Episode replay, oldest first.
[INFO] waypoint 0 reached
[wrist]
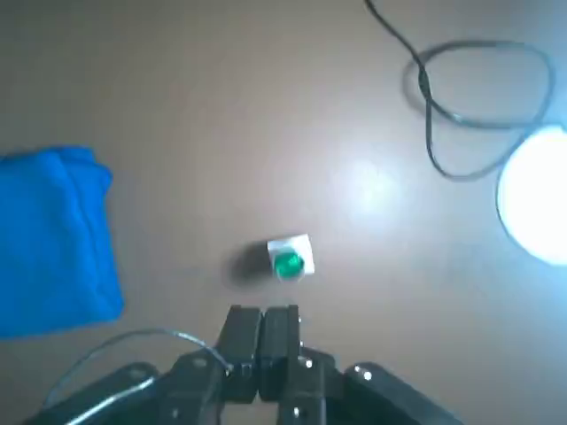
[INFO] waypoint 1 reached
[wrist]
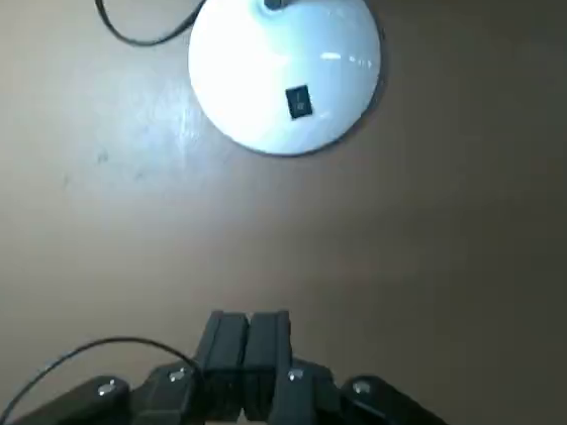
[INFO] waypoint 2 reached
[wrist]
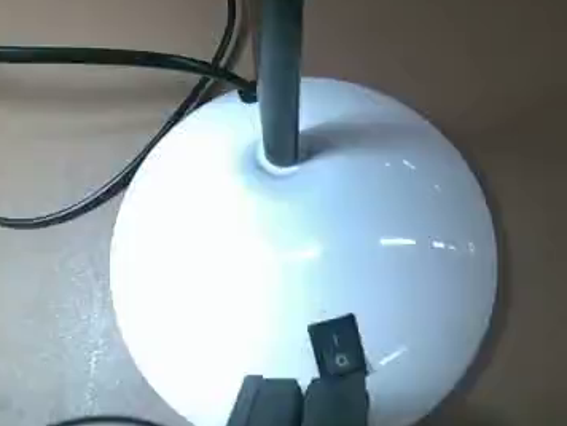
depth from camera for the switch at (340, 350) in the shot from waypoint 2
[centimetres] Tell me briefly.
Estimated at 19.2 cm.
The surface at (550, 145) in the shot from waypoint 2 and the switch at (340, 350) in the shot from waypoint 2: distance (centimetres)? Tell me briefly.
Around 12.4 cm, point to point.
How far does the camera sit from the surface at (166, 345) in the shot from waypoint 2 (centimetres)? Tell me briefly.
I'd estimate 21.9 cm.
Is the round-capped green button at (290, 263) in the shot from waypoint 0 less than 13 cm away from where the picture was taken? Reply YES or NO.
NO
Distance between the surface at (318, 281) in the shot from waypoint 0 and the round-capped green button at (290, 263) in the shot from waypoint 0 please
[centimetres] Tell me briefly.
They're about 8.9 cm apart.
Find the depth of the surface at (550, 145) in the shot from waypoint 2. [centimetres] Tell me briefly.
Looks like 24.1 cm.
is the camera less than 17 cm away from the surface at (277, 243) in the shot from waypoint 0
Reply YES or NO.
NO
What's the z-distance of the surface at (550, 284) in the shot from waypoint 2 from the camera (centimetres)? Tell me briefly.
The surface at (550, 284) in the shot from waypoint 2 sits about 22.6 cm away.
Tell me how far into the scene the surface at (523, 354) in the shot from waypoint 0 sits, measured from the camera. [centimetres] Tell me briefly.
The camera is 34.2 cm from the surface at (523, 354) in the shot from waypoint 0.
